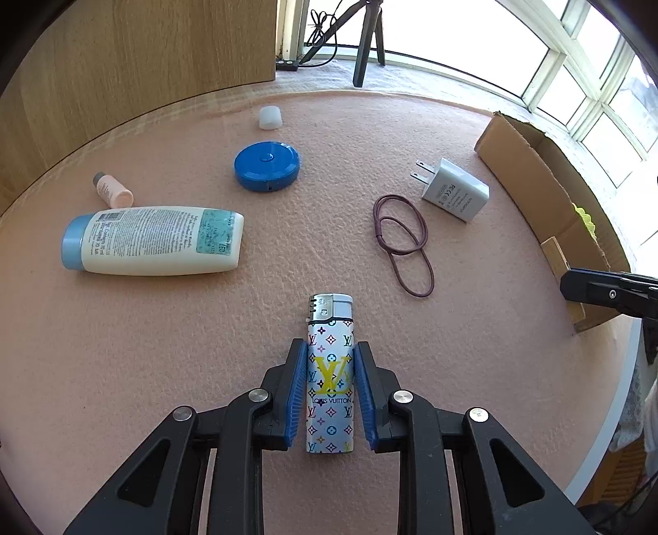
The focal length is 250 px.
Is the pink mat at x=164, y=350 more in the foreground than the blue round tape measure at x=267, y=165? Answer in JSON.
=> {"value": true}
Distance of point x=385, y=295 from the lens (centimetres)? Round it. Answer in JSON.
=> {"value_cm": 16}
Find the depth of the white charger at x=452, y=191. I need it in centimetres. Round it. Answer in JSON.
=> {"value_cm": 18}
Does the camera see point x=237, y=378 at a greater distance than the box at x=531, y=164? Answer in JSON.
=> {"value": false}
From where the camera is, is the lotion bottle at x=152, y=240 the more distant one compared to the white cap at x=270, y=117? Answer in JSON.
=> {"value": false}
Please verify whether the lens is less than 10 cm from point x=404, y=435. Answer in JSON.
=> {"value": true}
